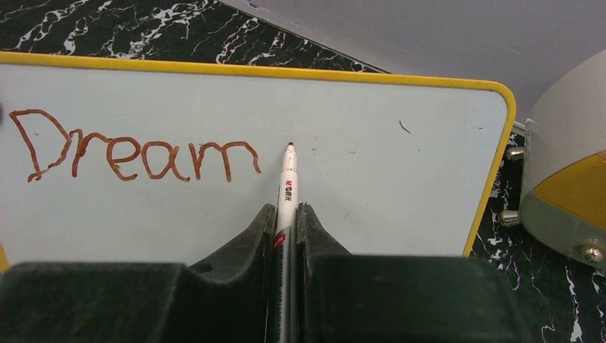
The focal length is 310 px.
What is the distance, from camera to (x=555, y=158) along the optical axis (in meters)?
0.334

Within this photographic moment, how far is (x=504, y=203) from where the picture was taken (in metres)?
0.458

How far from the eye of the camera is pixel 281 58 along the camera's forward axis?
20.94 inches

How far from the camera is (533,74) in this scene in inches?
19.03

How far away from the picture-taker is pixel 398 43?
536 mm

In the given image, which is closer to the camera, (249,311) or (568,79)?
(249,311)

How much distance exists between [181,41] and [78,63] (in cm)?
39.2

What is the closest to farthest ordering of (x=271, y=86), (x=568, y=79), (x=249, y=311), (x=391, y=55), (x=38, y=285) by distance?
(x=38, y=285), (x=249, y=311), (x=271, y=86), (x=568, y=79), (x=391, y=55)

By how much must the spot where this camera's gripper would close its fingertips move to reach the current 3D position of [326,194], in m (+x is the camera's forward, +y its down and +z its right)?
(0.068, -0.003, 0.024)

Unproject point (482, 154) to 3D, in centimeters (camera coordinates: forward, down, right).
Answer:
(21.8, -1.4, 12.7)

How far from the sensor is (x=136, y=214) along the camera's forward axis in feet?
0.682

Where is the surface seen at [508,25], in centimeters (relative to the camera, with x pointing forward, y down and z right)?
(44.6, -21.7, 29.8)

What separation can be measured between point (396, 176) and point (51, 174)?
8.83 inches

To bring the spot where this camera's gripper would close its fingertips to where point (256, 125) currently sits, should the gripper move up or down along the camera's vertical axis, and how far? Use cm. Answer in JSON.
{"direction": "up", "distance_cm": 4.8}

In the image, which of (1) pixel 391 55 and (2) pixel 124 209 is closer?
(2) pixel 124 209

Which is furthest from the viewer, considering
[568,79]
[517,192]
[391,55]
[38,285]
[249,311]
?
[391,55]

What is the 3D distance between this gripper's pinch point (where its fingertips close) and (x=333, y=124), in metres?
0.075

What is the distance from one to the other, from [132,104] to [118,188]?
0.188ft

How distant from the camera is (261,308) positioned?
8.5 centimetres

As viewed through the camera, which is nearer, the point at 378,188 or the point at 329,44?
the point at 378,188

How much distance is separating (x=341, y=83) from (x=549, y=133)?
1.060 ft

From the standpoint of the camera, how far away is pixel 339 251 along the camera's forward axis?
0.087 meters

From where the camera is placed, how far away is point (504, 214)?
42.9 cm

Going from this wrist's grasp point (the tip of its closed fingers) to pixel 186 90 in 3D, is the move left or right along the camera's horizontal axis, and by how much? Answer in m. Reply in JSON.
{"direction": "left", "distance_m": 0.060}

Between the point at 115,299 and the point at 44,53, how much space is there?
59.6 cm

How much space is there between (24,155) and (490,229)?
507 millimetres

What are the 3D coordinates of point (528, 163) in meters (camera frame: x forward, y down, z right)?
(0.392, -0.013, 0.288)
